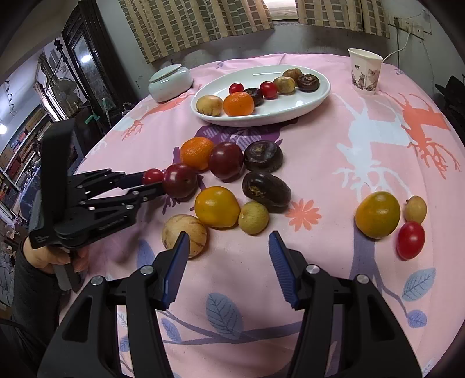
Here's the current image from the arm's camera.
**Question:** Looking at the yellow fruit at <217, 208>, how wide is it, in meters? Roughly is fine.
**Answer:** ~0.04 m.

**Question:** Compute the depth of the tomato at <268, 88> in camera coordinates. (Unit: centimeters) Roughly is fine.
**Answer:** ~26 cm.

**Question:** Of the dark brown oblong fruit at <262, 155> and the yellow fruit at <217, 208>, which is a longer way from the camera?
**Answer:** The dark brown oblong fruit.

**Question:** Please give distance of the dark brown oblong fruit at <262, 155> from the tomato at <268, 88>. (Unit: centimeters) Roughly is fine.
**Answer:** ~16 cm.

